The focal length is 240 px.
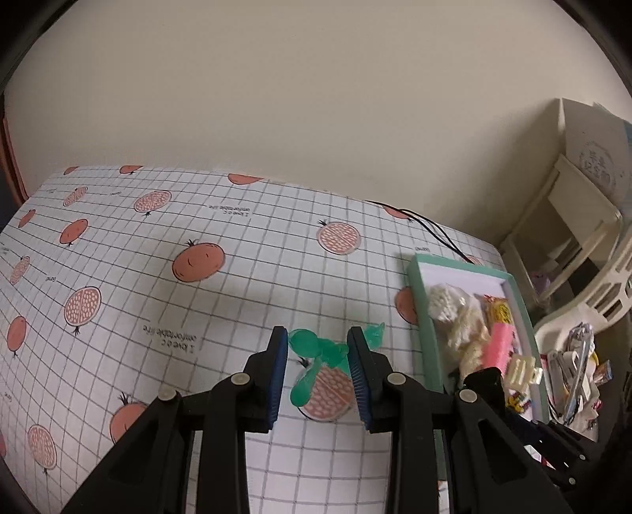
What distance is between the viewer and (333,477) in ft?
0.537

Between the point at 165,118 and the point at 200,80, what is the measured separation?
0.406ft

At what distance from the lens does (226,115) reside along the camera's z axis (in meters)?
0.378

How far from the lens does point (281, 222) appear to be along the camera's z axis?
13.83 inches

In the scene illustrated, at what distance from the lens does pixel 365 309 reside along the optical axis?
28.6 centimetres

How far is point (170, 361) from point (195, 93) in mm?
471

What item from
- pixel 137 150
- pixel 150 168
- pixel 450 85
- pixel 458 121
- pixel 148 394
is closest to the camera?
pixel 148 394

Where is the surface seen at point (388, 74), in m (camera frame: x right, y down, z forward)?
(0.123, -0.332, 0.295)

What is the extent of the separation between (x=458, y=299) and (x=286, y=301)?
8.09 inches

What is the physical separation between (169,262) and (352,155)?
1.221 feet

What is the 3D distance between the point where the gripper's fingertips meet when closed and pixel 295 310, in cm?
13.9

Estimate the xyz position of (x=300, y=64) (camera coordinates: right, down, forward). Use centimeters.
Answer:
(-2.6, -35.1, 29.9)

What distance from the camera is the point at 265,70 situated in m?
0.309

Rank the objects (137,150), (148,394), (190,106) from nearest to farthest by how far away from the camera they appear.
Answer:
(148,394), (190,106), (137,150)

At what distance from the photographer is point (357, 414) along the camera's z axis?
207 millimetres

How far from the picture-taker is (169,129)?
1.292 feet

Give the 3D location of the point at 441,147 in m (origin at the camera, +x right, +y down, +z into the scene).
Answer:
(0.244, -0.241, 0.381)

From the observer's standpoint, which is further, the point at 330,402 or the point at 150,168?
the point at 150,168

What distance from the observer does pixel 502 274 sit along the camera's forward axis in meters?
0.342

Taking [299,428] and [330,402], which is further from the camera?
[330,402]

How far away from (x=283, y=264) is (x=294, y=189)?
0.170 m

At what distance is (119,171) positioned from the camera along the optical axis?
1.245 ft

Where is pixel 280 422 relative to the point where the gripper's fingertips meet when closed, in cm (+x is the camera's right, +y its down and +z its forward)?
(-3.1, 10.4, 6.1)

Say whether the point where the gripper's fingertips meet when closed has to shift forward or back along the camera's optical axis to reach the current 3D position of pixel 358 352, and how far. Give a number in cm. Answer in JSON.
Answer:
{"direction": "back", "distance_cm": 3.9}

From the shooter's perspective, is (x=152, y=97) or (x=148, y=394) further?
(x=152, y=97)

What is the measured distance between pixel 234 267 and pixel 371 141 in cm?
33.5

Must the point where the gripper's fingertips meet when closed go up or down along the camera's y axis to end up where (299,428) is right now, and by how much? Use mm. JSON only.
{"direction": "down", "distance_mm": 109}
